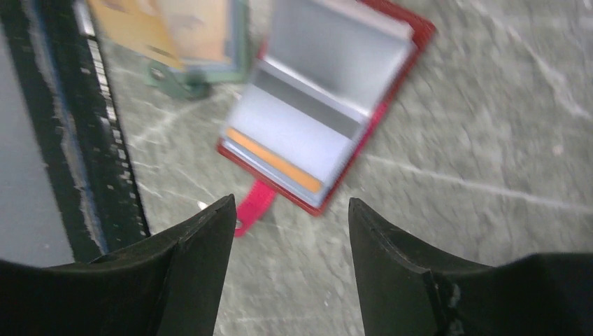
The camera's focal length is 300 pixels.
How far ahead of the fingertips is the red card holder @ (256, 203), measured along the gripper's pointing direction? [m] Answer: 0.058 m
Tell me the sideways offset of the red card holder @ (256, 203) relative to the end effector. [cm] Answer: Left: 3.3 cm
